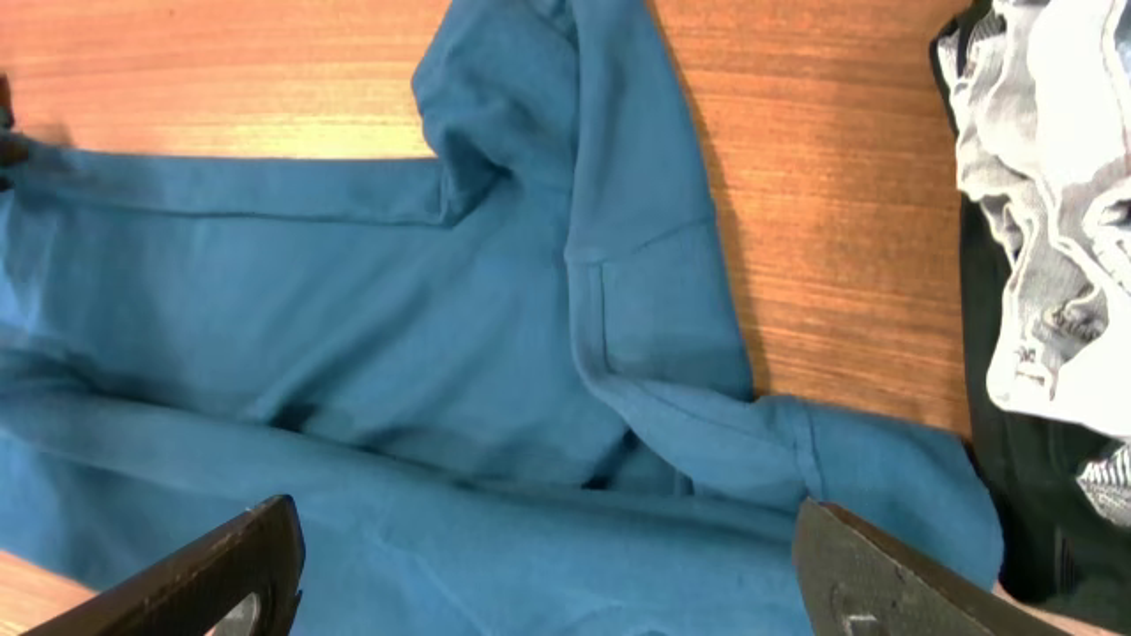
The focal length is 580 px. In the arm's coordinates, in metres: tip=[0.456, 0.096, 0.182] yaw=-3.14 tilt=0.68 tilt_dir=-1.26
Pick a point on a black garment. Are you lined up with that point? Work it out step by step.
Black garment: pixel (1066, 567)
Going straight down, the gripper lands at: (655, 473)
Offset right in the picture ≈ 0.143 m
Offset up in the picture ≈ -0.028 m
Picture right, in the arm's axes = (cos(yaw), sin(yaw)) = (cos(-3.14), sin(-3.14)) = (-1.000, -0.002)
Picture up, in the arm's axes = (-sin(yaw), cos(yaw)) = (0.002, -1.000)
Move = offset right × picture right + offset up × picture up = 0.143 × (-1.000, -0.002) + (-0.028) × (0.002, -1.000) = (-0.143, 0.028) m
Target = tip + move = (0.456, 0.096) + (-0.143, 0.028) = (0.313, 0.124) m
Length of the move = √((-0.143)² + 0.028²) = 0.146 m
Lined up (within 0.02 m)? 0.146 ≥ 0.02, so no
